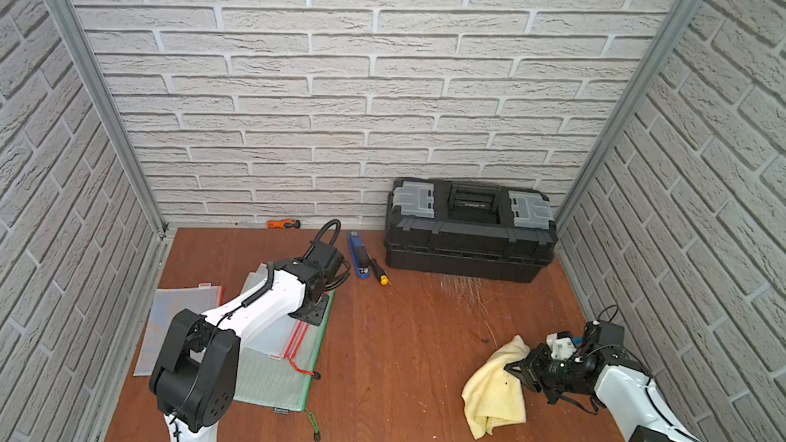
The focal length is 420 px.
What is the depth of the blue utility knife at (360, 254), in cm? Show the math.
Actual size ≈ 14.4 cm
Opposite edges: (353, 230), (367, 279)
Size in the image = sqrt((367 - 353)^2 + (279 - 230)^2) = 51 px
Depth = focal length * actual size / size in the image = 420 * 14.4 / 51 = 118.6 cm
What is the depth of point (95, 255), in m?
0.945
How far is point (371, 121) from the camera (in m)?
1.010
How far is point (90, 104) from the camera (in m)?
0.927
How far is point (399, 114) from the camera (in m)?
0.996
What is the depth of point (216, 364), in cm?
50.1
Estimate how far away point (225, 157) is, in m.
1.090
